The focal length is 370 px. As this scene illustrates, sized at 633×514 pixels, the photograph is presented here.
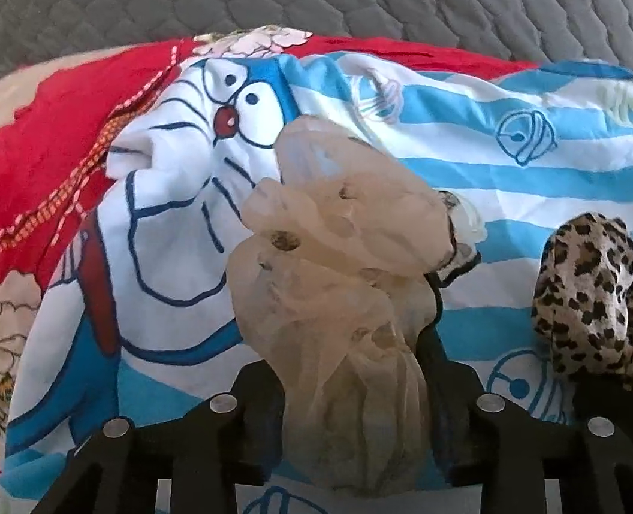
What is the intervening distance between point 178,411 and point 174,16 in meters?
0.414

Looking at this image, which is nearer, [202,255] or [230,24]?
[202,255]

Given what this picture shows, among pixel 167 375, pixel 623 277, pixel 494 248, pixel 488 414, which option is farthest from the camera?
pixel 494 248

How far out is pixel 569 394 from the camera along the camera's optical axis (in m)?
0.105

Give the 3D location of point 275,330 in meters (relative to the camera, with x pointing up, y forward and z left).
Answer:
(-0.019, 0.093, 0.011)

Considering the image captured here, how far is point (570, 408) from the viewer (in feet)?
0.336

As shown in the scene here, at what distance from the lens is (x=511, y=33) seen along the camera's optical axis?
12.61 inches

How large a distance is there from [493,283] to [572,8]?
402mm

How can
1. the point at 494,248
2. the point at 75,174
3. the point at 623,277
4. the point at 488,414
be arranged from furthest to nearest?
the point at 75,174 → the point at 494,248 → the point at 623,277 → the point at 488,414

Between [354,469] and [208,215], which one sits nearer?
[354,469]

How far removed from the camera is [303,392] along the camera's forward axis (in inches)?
3.48

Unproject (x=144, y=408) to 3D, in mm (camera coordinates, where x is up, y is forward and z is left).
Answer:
(-51, 108, 59)

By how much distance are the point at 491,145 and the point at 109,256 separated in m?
0.182

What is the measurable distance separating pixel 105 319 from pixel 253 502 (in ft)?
0.236

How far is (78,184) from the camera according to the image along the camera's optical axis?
17.1 cm

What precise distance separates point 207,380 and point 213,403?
4.3cm

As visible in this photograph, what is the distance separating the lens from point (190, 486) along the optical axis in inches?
2.24

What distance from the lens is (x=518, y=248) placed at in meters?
0.146

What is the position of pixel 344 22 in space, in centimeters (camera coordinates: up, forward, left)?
(25.3, 34.3, -2.4)

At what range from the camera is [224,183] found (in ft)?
0.537

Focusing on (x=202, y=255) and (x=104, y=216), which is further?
(x=202, y=255)

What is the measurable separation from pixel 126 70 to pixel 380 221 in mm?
278

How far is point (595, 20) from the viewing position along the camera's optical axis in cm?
28.3
